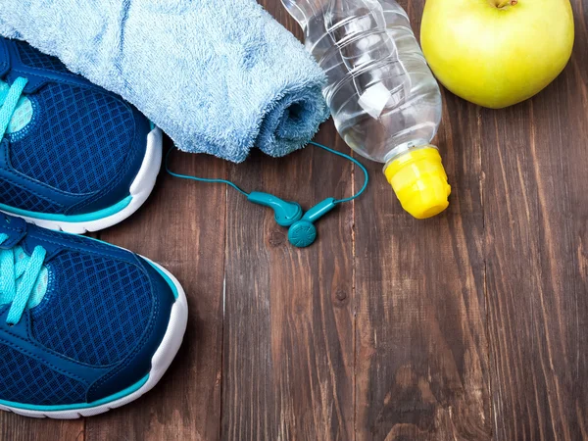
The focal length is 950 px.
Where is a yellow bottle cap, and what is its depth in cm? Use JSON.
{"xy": [419, 181], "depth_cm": 52.0}
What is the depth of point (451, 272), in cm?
55.5
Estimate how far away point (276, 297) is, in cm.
56.2
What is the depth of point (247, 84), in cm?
51.7
